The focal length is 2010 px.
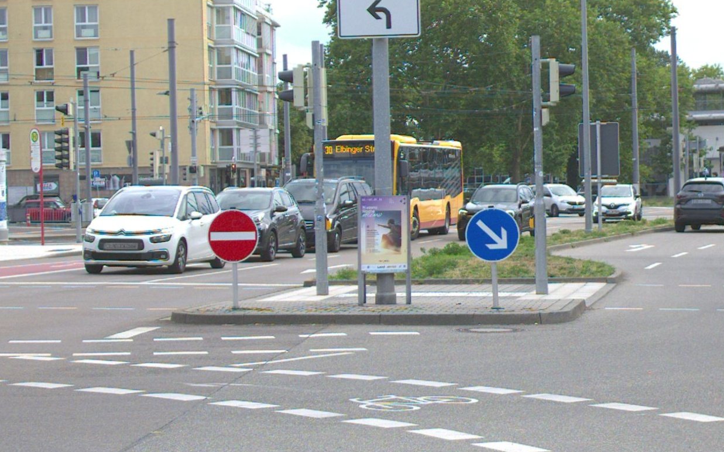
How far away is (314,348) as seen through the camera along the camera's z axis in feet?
61.8

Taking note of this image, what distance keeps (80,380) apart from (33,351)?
9.71ft

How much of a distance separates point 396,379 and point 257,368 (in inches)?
66.5

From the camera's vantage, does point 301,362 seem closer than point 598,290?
Yes

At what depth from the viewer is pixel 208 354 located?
1805 centimetres

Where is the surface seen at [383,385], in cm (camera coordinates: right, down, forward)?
(16, 119, 1503)

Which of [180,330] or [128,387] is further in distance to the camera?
[180,330]

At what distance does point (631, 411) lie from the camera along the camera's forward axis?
13408 mm

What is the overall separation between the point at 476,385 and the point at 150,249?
72.3 ft

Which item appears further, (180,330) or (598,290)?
(598,290)

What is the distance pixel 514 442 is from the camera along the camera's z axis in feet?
38.7

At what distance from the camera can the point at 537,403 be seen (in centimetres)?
1394

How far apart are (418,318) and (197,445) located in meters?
10.1

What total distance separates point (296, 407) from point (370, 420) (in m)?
0.95

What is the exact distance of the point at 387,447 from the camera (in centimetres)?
1157

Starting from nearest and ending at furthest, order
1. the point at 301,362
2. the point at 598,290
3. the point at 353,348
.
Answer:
the point at 301,362 < the point at 353,348 < the point at 598,290

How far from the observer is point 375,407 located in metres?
13.6

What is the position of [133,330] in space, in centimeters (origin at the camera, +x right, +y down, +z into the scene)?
(-251, 115, 2220)

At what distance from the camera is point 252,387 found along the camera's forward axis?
15.1m

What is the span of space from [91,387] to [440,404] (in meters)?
2.88

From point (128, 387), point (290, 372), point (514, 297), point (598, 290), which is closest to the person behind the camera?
point (128, 387)

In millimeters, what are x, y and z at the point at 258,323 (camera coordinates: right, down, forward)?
(-1124, 1051, 21896)

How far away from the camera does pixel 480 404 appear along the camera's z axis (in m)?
13.8
